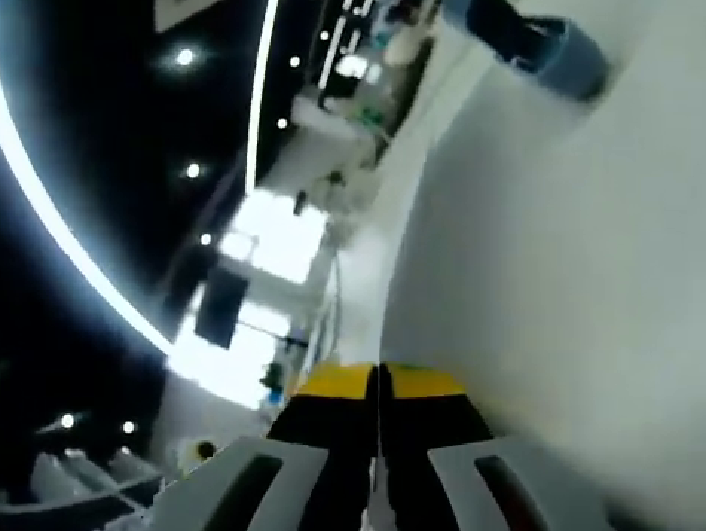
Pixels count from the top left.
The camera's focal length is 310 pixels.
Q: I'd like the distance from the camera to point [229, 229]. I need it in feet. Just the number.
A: 16.9
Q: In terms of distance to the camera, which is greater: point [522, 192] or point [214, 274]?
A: point [214, 274]
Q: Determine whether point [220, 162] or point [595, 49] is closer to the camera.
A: point [595, 49]
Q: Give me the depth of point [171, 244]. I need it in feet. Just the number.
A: 12.8
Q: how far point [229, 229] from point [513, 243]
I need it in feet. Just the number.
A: 18.2
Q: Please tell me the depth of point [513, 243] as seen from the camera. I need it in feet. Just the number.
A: 0.4
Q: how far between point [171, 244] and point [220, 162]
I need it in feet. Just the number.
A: 4.8
